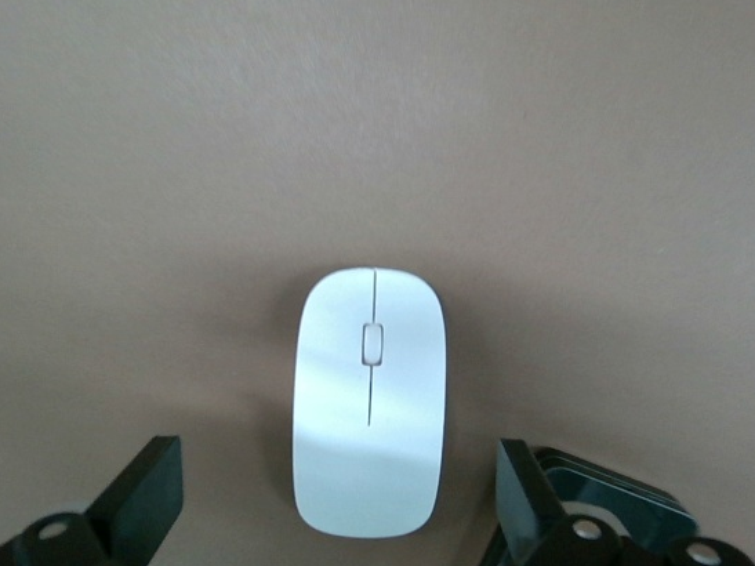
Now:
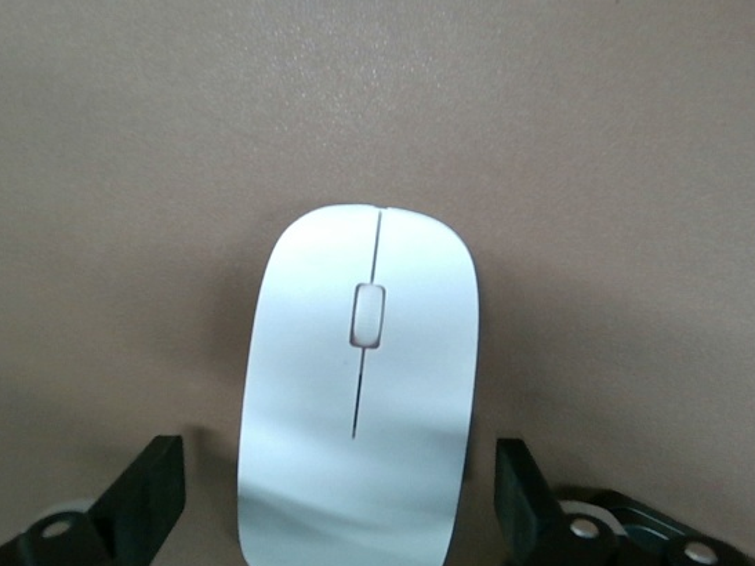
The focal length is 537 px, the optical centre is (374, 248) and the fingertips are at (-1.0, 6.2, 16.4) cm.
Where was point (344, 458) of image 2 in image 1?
[363, 439]
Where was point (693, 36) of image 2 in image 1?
[576, 137]
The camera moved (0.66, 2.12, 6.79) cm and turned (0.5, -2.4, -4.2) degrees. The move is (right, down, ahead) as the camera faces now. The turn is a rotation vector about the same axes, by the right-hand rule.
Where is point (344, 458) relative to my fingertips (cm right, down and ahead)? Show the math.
Match in image 1: (363, 439)
Lens distortion: small
Corrected for the turn = (363, 439) rotated by (-0.5, 2.4, 4.2) degrees = (371, 444)
Disparity in x = 371 - 344 = 27 px
Pixels from centre = 371 - 374 = -3 px
Depth = (focal length * move right - pixels from centre * move ahead) / disparity = (537 * 0.66 - (-3) * 6.79) / 27 = (354.42 - (-20.37)) / 27 = 374.79 / 27 = 13.9 cm
Right of the camera = (x - centre x) * depth / focal length = (344 - 374) * 13.9 / 537 = -0.8 cm
Down from the camera = (y - centre y) * depth / focal length = (458 - 248) * 13.9 / 537 = 5.4 cm
From the fingertips = (right, down, depth) - fingertips = (-0.8, 5.4, 13.9) - (-1.0, 6.2, 16.4) = (0.2, -0.8, -2.5) cm
Between the fingers? yes
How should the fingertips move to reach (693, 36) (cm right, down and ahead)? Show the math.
Match in image 1: (576, 137)
Lens distortion: small
Corrected for the turn = (576, 137) rotated by (-0.5, 2.4, 4.2) degrees = (609, 156)
Disparity in y = 156 - 36 = 120 px
Pixels from centre = 156 - 248 = -92 px
Depth = (focal length * move down - pixels from centre * move ahead) / disparity = (537 * 2.12 - (-92) * 6.79) / 120 = (1138.44 - (-624.68)) / 120 = 1763.12 / 120 = 14.7 cm
Right of the camera: about 8.9 cm
Down from the camera: about -5.9 cm
From the fingertips = (right, down, depth) - fingertips = (8.9, -5.9, 14.7) - (-1.0, 6.2, 16.4) = (9.9, -12.1, -1.7) cm
Between the fingers? no
